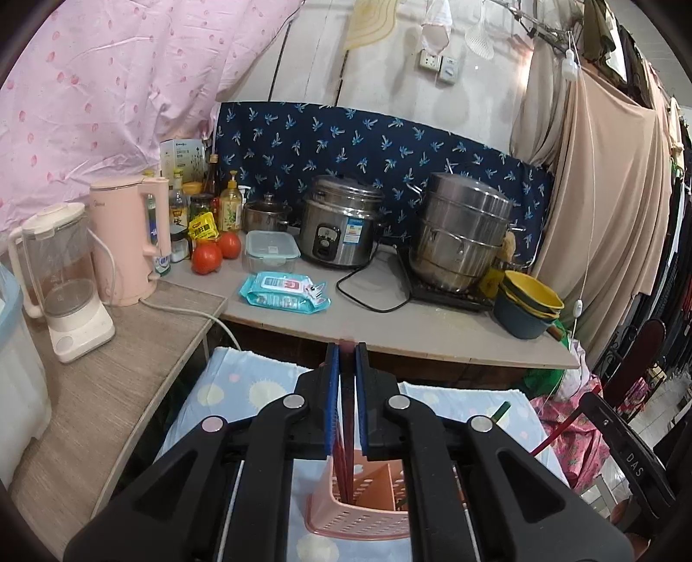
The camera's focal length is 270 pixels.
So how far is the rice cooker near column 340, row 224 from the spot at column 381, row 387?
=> ~26.7 inches
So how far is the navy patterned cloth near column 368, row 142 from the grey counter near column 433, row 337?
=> ~28.2 inches
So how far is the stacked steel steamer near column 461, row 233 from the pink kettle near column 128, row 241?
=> ~30.3 inches
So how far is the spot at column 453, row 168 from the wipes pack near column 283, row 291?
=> ~31.2 inches
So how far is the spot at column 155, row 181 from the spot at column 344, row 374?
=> ~18.5 inches
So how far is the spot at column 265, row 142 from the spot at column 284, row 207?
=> ~11.3 inches
